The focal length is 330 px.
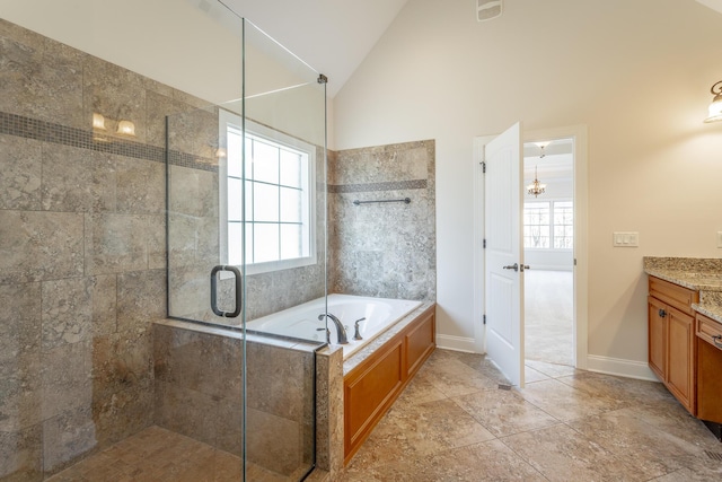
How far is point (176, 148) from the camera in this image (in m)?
1.98

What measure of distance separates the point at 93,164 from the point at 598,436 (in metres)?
3.04

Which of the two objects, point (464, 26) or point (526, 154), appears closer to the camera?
point (464, 26)

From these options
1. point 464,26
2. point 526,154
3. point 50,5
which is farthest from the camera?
point 526,154

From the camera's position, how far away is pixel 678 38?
2.39 metres

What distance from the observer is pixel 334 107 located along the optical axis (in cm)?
356

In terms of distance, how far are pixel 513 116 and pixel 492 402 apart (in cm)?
231

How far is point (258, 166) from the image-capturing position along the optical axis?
200cm

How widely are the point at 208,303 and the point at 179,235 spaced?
0.45 meters

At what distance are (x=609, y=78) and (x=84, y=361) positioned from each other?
390 centimetres

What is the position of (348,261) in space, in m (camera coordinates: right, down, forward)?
(-0.14, 0.22, 3.49)

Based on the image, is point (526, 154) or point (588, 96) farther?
point (526, 154)

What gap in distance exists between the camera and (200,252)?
80.8 inches

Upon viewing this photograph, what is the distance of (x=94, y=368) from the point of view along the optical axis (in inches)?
64.4

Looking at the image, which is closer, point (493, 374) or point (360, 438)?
point (360, 438)

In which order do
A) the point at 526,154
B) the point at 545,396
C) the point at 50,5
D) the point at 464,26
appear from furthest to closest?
the point at 526,154 → the point at 464,26 → the point at 545,396 → the point at 50,5

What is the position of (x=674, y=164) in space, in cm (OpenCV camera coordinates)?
(233, -57, 244)

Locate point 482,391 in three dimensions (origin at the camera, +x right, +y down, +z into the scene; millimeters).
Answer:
(876, 1083, 2367)

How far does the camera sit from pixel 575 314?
270cm

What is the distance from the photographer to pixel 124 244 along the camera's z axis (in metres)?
1.77

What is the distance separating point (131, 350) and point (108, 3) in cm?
182

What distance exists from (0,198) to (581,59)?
12.2 feet

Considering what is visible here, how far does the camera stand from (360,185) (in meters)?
3.42
